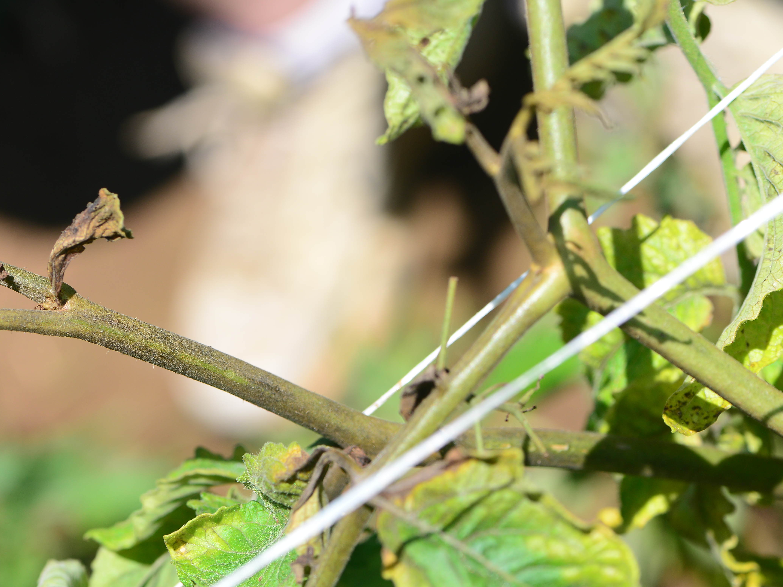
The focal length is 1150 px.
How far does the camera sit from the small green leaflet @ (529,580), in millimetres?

182 millimetres

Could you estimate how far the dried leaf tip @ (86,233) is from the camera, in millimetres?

207 millimetres

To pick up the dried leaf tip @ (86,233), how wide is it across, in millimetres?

8 millimetres

